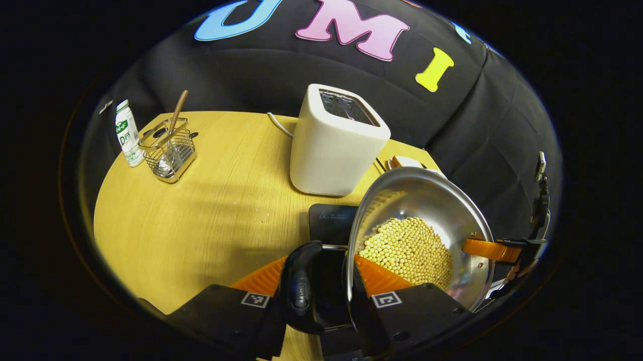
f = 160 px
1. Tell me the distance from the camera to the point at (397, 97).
Approximately 0.529 m
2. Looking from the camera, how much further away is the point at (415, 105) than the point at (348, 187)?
Approximately 0.277 m
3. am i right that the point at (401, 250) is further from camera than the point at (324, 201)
No
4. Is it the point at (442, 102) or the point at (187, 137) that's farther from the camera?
The point at (442, 102)
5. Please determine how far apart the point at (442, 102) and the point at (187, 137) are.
Approximately 1.021 m
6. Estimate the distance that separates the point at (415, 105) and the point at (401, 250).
Approximately 0.722 m
